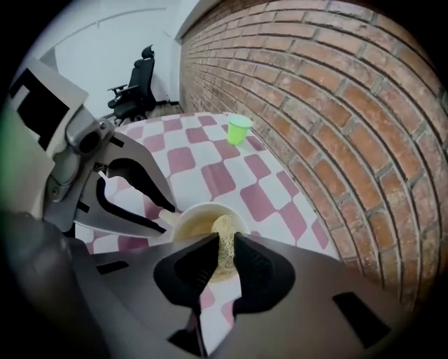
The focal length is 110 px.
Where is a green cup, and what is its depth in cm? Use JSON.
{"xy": [239, 126], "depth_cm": 27.6}
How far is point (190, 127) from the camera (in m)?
0.355
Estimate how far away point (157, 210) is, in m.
0.188
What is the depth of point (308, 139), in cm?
23.9
